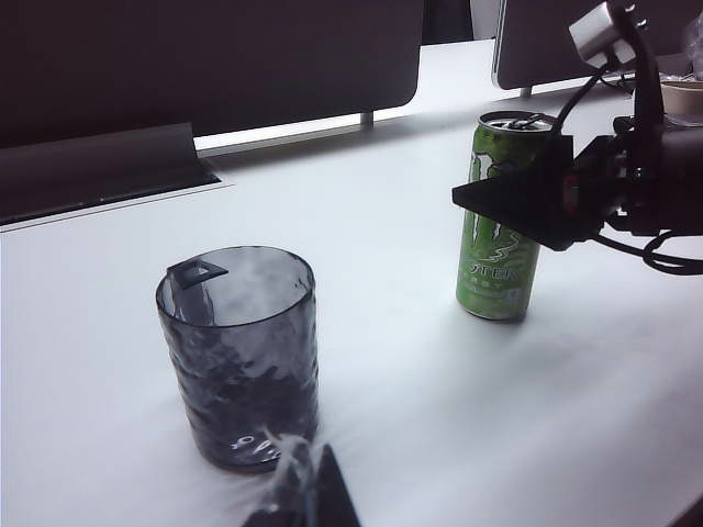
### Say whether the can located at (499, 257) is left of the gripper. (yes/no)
No.

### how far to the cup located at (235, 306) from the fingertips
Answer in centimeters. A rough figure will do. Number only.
21

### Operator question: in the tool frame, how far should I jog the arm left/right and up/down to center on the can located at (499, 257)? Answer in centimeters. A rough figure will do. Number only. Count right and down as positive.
[10, 8]

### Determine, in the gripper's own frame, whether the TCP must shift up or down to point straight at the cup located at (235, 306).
down

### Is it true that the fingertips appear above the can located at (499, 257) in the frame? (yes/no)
No.

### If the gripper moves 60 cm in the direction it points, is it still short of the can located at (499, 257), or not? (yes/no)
No.

